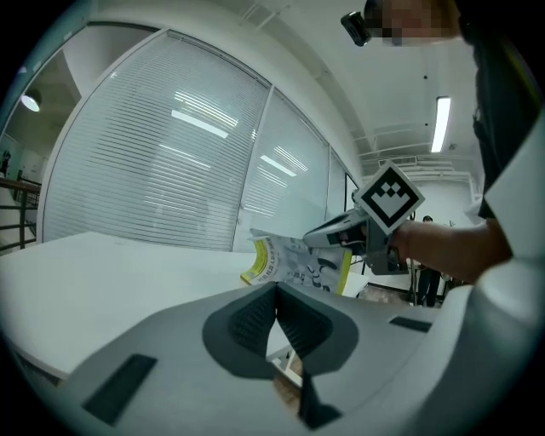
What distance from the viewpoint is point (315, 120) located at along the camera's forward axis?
1.348m

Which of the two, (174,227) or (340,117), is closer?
(174,227)

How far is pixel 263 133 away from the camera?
0.861 meters

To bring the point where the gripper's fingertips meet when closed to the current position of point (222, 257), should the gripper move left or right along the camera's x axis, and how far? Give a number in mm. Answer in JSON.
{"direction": "left", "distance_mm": 234}

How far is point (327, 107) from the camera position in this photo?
1.610 m

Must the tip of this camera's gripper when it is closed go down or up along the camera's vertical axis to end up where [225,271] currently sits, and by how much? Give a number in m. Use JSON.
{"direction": "down", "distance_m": 0.123}

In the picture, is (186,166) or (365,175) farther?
(365,175)

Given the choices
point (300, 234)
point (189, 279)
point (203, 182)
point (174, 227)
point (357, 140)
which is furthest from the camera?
point (357, 140)

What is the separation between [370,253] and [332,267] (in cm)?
7.3

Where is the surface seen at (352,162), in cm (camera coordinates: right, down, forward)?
(159.6, -111.6, 222.3)

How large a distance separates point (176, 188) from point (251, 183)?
0.441 metres

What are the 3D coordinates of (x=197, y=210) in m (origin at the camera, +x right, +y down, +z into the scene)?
(-0.386, -0.036, 0.612)

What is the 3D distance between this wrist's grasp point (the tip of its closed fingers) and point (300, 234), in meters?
1.079

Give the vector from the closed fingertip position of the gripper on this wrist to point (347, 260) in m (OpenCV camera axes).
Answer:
(0.118, 0.018, 0.083)

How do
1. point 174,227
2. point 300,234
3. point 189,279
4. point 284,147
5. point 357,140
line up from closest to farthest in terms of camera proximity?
point 189,279 → point 174,227 → point 284,147 → point 300,234 → point 357,140

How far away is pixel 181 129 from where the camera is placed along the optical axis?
52.0 centimetres

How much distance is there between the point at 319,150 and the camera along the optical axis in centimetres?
138.5

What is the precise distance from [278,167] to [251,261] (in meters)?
0.735

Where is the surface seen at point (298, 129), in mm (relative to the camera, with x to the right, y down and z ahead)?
(260, -883, 1130)

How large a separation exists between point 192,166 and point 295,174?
2.684 ft

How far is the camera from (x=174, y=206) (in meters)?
0.534

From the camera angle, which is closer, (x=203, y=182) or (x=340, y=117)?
(x=203, y=182)

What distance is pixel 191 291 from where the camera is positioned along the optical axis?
0.735 ft

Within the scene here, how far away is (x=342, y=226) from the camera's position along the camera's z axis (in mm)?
182

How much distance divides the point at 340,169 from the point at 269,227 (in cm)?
161.4

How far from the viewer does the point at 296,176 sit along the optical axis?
1.106 meters

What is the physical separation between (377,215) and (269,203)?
80.5cm
